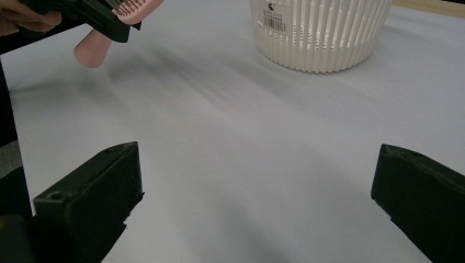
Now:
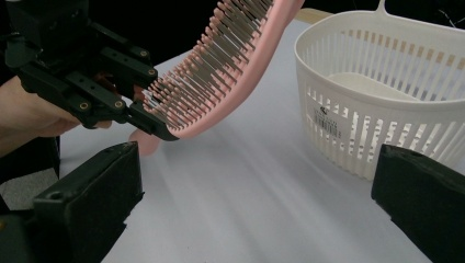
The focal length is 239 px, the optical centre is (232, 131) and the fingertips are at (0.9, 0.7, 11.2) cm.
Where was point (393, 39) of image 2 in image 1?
out of view
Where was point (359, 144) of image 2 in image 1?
[300, 30]
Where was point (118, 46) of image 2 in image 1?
out of view
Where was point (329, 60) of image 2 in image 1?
out of view
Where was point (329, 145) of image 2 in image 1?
[277, 44]
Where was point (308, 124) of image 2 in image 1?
[260, 32]
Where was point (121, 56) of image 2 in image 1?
out of view
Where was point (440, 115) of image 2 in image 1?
out of view
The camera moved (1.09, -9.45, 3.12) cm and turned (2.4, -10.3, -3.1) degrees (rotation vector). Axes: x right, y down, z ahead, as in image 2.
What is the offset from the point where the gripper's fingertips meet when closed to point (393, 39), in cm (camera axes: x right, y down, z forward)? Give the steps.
Match in image 1: out of view, so can't triangulate
Estimated depth ~ 22.7 cm
Right of the camera ~ 15.5 cm
Down from the camera ~ -8.8 cm
From the fingertips = (right, down, depth) - fingertips = (15.5, -8.8, 22.7) - (0.9, 0.7, 11.2) = (14.6, -9.5, 11.5) cm
Between the fingers? no
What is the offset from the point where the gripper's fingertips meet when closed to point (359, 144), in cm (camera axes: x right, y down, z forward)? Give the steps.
Match in image 1: (300, 30)
Lens distortion: small
Corrected for the turn = (300, 30) rotated by (-2.4, 10.3, 3.1) degrees = (353, 40)
Shift in y = 40 - 144 = -104 px
Pixels from centre = 40 - 131 = -91 px
Depth = (focal length * move down - pixels from centre * move ahead) / shift = (239 * (-9.45) - (-91) * 3.12) / (-104) = (-2258.55 - (-283.92)) / (-104) = -1974.63 / (-104) = 19.0 cm
Right of the camera = (x - centre x) * depth / focal length = (359 - 232) * 19.0 / 239 = 10.1 cm
Down from the camera = (y - centre y) * depth / focal length = (144 - 131) * 19.0 / 239 = 1.0 cm
From the fingertips = (right, down, depth) - fingertips = (10.1, 1.0, 19.0) - (0.9, 0.7, 11.2) = (9.2, 0.3, 7.8) cm
Between the fingers? no
